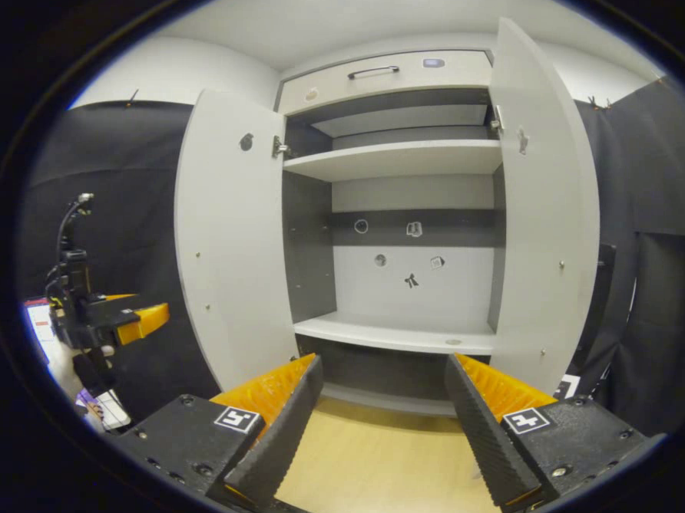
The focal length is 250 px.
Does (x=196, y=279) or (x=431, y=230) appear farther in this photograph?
(x=431, y=230)

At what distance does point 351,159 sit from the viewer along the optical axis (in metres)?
0.479

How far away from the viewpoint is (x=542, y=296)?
19.9cm

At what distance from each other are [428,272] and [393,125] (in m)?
0.535

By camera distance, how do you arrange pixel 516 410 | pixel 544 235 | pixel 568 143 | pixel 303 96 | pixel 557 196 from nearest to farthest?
1. pixel 516 410
2. pixel 568 143
3. pixel 557 196
4. pixel 544 235
5. pixel 303 96

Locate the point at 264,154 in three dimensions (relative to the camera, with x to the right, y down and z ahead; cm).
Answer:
(-17.8, -25.1, 48.0)

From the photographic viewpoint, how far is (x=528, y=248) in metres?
0.256

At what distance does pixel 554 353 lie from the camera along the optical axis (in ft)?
0.473

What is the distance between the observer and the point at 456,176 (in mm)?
626

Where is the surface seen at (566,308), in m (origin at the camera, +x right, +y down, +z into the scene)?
(0.184, 0.049, 0.138)

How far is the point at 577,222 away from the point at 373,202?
2.203 feet

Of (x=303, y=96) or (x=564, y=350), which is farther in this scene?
(x=303, y=96)

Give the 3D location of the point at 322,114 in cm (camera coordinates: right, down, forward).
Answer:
(-6.5, -40.1, 52.3)

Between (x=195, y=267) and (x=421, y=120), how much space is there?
0.674m

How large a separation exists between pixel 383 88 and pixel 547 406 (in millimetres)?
583

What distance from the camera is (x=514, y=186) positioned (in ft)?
0.978

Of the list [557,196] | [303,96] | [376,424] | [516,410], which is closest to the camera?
[516,410]

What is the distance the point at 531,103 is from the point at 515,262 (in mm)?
275

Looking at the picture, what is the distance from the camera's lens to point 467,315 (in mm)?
712

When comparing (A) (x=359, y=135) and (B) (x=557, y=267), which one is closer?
(B) (x=557, y=267)

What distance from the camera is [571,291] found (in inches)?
5.18

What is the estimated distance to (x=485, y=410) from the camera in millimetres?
69

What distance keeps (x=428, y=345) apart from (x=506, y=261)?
28.0 centimetres
